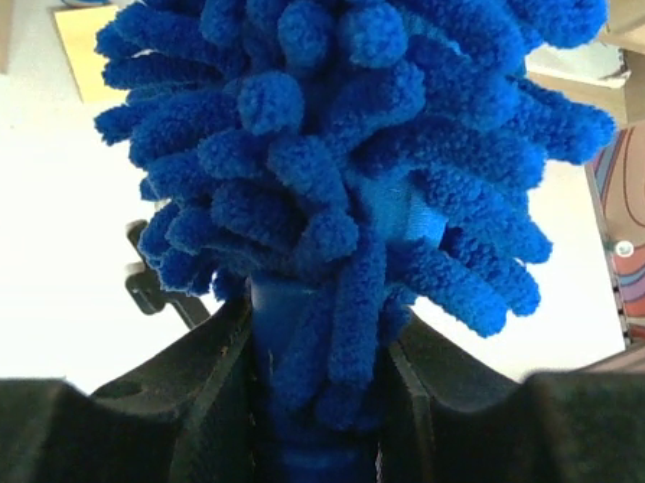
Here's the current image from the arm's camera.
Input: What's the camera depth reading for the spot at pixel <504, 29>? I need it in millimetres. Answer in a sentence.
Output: The distance from the camera to the spot at pixel <504, 29> is 77 mm.
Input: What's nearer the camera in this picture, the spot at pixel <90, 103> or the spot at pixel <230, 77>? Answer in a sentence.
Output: Between the spot at pixel <90, 103> and the spot at pixel <230, 77>, the lens is nearest to the spot at pixel <230, 77>.
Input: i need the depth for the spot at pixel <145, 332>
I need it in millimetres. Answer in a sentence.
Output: The depth of the spot at pixel <145, 332> is 465 mm.
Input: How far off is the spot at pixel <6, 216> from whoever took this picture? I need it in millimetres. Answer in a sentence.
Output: The spot at pixel <6, 216> is at a depth of 429 mm.
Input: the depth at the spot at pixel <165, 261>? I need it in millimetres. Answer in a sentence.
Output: From where the picture was taken, the spot at pixel <165, 261> is about 111 mm away.
